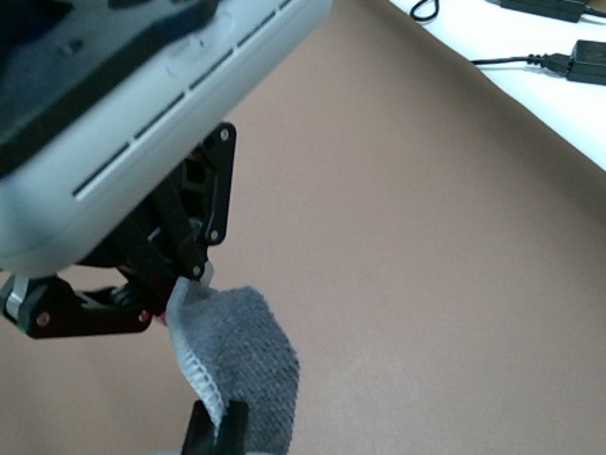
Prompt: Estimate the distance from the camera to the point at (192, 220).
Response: 201 mm.

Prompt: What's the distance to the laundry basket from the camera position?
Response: Not in this picture.

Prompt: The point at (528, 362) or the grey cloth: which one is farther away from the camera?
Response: The point at (528, 362).

